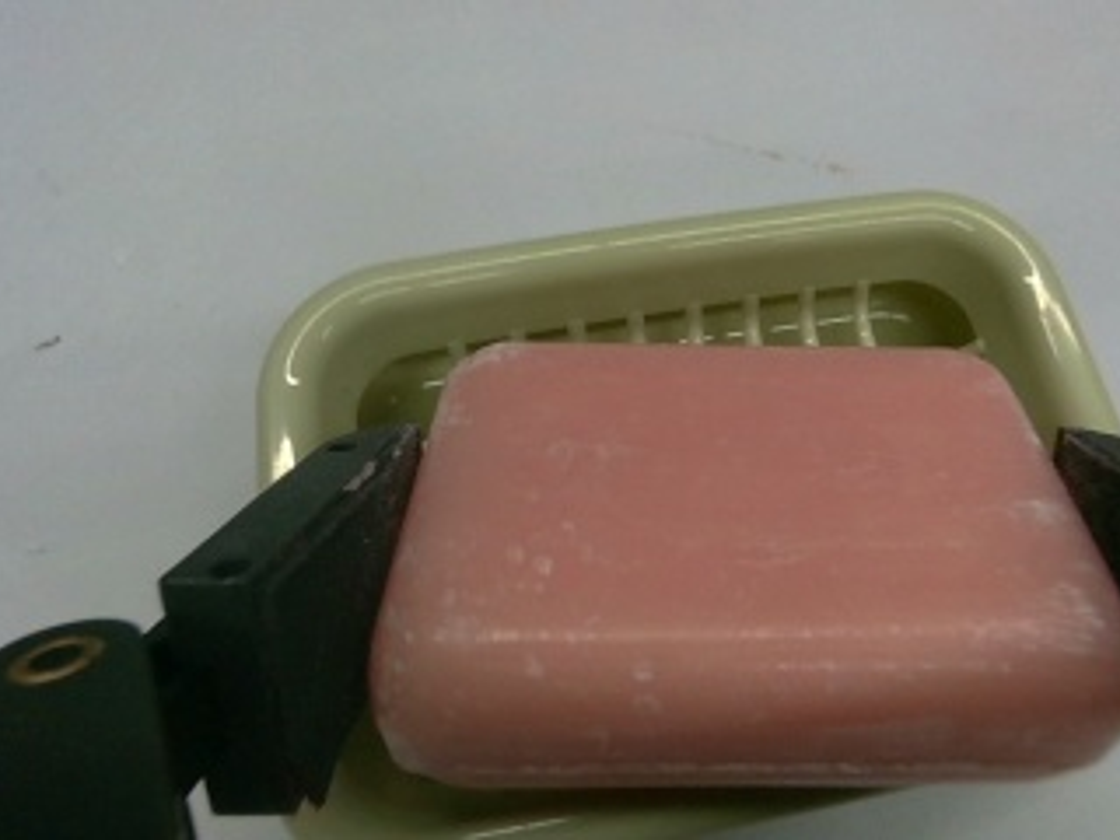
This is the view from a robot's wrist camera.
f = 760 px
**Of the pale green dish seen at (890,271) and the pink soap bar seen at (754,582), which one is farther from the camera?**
pale green dish

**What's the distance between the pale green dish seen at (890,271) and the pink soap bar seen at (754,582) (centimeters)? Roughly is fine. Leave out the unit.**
8

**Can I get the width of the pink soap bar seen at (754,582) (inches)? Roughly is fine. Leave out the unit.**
2

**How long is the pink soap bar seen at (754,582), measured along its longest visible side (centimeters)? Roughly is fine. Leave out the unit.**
7

